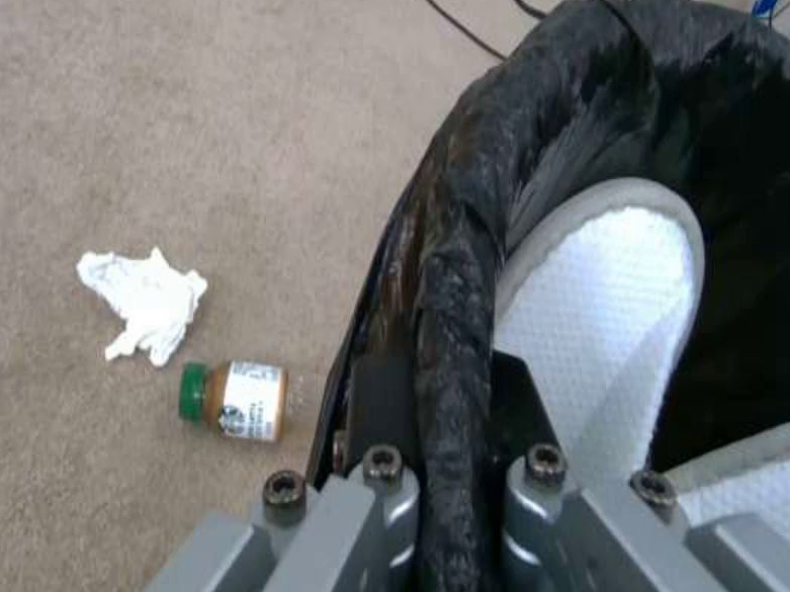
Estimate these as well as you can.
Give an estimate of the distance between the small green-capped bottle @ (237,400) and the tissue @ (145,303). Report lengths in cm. ~13.0 centimeters
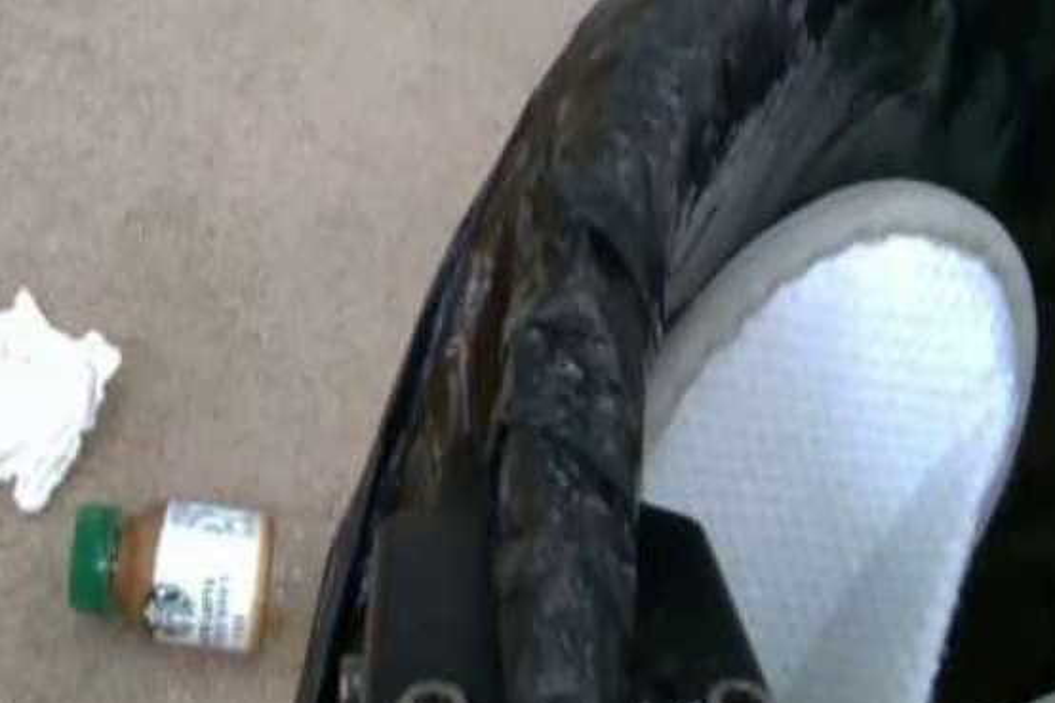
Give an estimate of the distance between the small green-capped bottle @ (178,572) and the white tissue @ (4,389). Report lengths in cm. ~13.1 centimeters
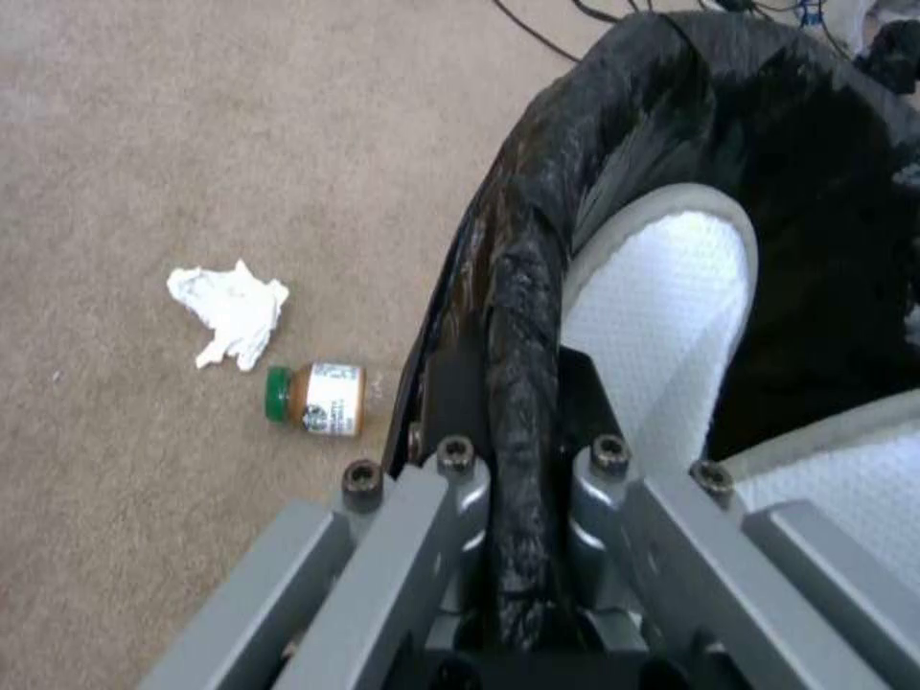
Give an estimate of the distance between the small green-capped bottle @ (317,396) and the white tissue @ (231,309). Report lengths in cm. ~13.1 centimeters
